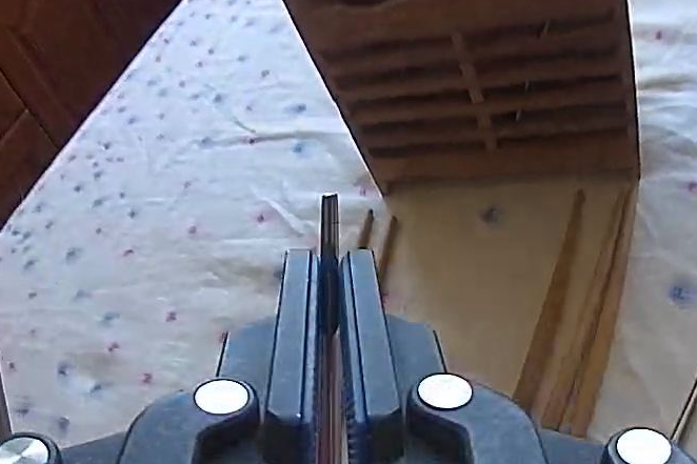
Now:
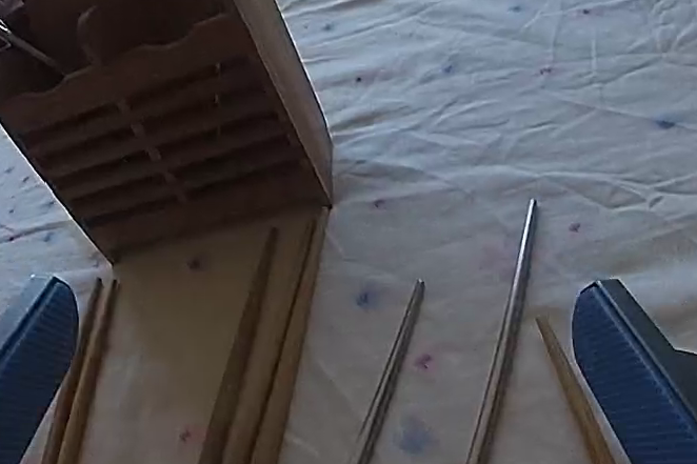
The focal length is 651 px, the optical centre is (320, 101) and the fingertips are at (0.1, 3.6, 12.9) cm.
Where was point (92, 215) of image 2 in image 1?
[382, 145]
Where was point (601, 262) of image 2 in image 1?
out of view
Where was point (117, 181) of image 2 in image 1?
[422, 115]
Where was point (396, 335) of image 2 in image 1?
out of view
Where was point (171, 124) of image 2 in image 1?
[504, 68]
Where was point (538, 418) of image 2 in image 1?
out of view
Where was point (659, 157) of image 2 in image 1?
out of view
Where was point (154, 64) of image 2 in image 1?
[506, 3]
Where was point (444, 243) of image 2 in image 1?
out of view
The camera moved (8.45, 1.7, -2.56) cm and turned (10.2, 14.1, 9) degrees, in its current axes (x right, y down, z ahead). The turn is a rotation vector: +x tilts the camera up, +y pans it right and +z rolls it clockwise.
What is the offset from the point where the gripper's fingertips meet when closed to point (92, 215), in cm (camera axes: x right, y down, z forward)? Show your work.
Same point in image 1: (382, 145)
Lens distortion: too large to triangulate
Estimated depth: about 34.2 cm
Right of the camera: about -12.7 cm
Down from the camera: about 6.3 cm
Offset = (right, down, depth) - fingertips = (-12.7, 6.3, 34.2) - (0.1, 3.6, 12.9) = (-12.8, 2.7, 21.3) cm
If I closed now, would that point be between the fingertips? no
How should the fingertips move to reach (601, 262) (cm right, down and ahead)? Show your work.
Same point in image 1: out of view, so can't triangulate
Estimated depth: about 23.8 cm
Right of the camera: about 11.3 cm
Down from the camera: about 6.5 cm
Offset = (right, down, depth) - fingertips = (11.3, 6.5, 23.8) - (0.1, 3.6, 12.9) = (11.2, 2.9, 10.9) cm
If I closed now, would that point be between the fingertips? no
